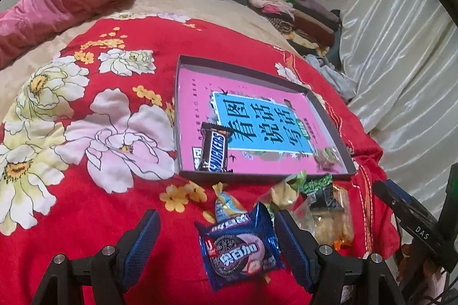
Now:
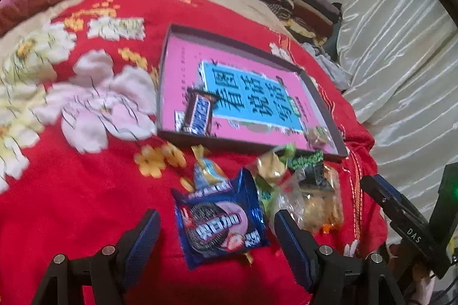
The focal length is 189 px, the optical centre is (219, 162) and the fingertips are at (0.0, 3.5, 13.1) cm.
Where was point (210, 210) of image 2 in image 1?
[232, 241]
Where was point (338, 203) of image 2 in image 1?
[348, 220]
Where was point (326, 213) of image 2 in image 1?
[336, 232]
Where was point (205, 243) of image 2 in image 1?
[228, 269]
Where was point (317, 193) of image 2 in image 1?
[327, 214]
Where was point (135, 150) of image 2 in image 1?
[160, 189]
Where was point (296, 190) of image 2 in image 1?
[307, 214]
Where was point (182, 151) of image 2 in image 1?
[203, 188]
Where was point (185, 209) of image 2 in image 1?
[209, 241]
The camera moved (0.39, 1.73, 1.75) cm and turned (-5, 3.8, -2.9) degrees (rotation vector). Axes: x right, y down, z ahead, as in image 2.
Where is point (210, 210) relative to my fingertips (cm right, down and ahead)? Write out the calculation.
Match in image 1: (232, 241)
Lens distortion: too large to triangulate
Depth by eye ≈ 12.9 cm
Right of the camera = (x − centre x) × depth ÷ focal length = (210 − 219) × 12.9 ÷ 189 = -0.6 cm
Down from the camera = (y − centre y) × depth ÷ focal length = (210 − 162) × 12.9 ÷ 189 = 3.3 cm
From the fingertips = (right, down, depth) − fingertips = (-0.6, 3.3, 12.9) − (0.0, 3.5, 13.1) = (-0.6, -0.2, -0.2) cm
Would the fingertips close on that exact spot? yes
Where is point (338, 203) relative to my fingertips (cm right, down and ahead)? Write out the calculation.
Match in image 1: (348, 220)
Lens distortion: too large to triangulate
Depth by eye ≈ 21.3 cm
Right of the camera ≈ 16.0 cm
Down from the camera ≈ 5.4 cm
From the fingertips = (right, down, depth) − fingertips = (16.0, 5.4, 21.3) − (0.0, 3.5, 13.1) = (16.0, 1.9, 8.2) cm
Would the fingertips close on that exact spot? no
